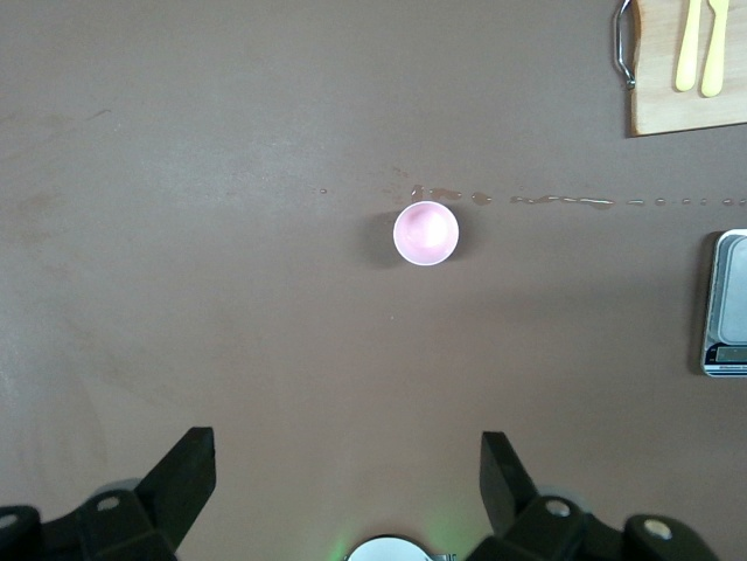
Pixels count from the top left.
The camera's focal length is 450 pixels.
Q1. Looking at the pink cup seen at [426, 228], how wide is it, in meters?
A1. Best guess: 0.080 meters.

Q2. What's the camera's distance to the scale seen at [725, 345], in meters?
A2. Approximately 0.602 meters.

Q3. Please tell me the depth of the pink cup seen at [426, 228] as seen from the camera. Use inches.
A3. Roughly 23.8 inches.

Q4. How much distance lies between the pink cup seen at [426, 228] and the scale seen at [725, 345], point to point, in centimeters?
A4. About 43.1 centimeters apart.

